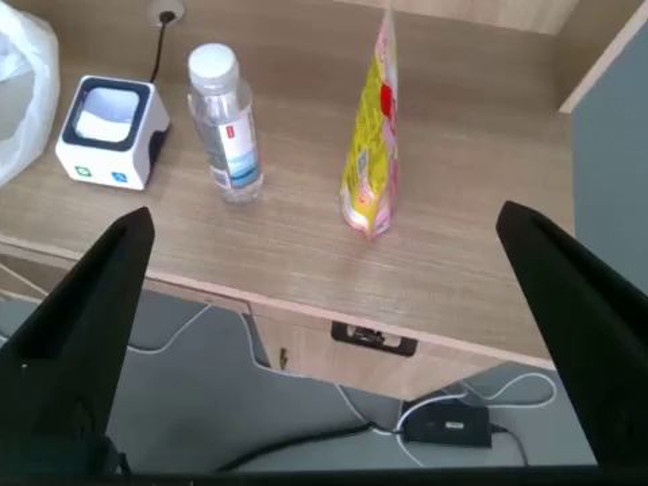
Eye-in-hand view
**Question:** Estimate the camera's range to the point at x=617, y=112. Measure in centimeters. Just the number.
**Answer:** 150.7

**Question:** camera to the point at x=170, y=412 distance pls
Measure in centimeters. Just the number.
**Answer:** 106.2

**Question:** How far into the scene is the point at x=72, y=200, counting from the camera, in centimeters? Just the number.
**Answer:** 50.3

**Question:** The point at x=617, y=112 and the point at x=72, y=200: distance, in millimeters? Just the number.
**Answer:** 1648

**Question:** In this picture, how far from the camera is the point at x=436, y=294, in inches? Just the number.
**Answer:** 19.4

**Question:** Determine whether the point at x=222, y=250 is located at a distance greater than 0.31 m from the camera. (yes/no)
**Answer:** Yes.

